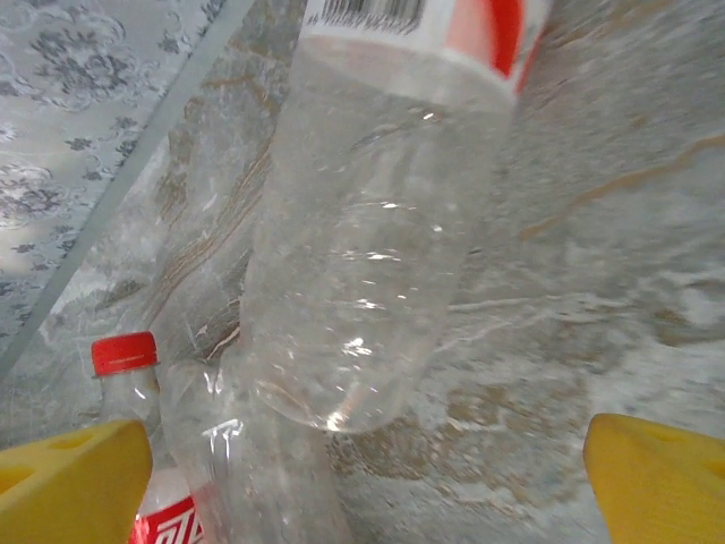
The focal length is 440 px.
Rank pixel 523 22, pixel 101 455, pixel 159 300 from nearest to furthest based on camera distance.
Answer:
1. pixel 101 455
2. pixel 523 22
3. pixel 159 300

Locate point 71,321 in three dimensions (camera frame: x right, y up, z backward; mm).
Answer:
(-222, -37, -334)

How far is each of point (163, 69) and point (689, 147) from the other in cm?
26.7

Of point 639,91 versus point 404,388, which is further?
point 404,388

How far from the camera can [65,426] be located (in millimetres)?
350

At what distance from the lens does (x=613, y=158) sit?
0.13 meters

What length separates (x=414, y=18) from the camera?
0.10 m

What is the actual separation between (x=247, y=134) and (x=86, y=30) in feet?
0.33

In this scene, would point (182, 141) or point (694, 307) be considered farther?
point (182, 141)

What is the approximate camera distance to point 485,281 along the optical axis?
0.16 m

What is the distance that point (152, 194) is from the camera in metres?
0.27

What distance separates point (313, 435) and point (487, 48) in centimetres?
17.3

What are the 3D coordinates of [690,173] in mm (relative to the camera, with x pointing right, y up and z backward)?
(92, 28, -123)

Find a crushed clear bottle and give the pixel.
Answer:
(363, 249)

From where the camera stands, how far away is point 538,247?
0.15m

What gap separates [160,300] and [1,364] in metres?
0.28

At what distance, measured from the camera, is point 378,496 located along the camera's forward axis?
188 mm

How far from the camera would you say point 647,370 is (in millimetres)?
132
